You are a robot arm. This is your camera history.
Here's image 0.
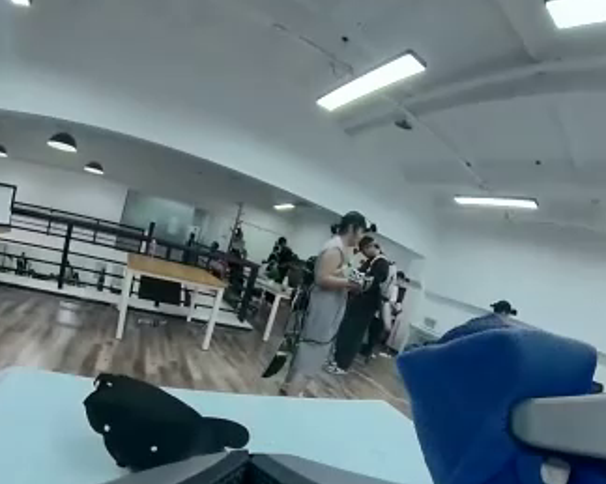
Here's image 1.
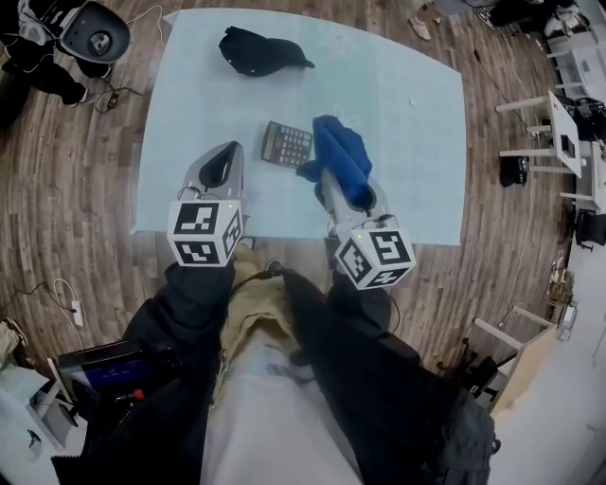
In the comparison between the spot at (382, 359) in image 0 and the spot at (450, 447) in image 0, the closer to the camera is the spot at (450, 447) in image 0.
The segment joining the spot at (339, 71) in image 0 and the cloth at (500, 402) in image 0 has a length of 3.8 meters.
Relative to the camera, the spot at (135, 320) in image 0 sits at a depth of 2.8 meters.
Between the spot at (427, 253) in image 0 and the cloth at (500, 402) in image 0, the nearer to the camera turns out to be the cloth at (500, 402) in image 0.
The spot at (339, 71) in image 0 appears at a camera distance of 3.3 meters.
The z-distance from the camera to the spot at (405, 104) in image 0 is 3.5 meters.
